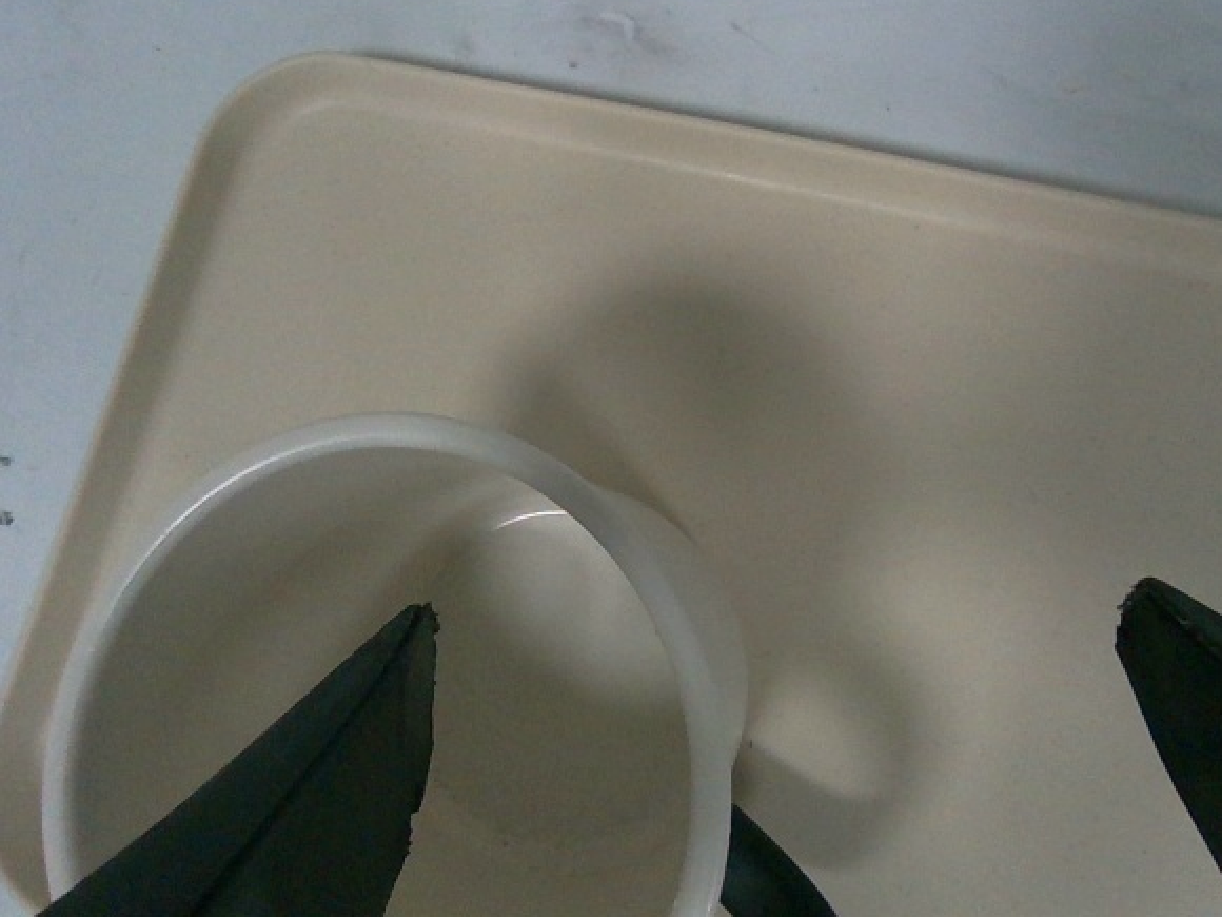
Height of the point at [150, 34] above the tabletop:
0.000 m
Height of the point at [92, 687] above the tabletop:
0.087 m
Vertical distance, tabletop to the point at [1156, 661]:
0.091 m
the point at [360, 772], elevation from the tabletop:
0.115 m
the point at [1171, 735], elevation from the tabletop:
0.090 m
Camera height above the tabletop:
0.194 m
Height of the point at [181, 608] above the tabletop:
0.078 m
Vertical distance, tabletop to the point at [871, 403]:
0.000 m
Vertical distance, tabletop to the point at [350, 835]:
0.116 m
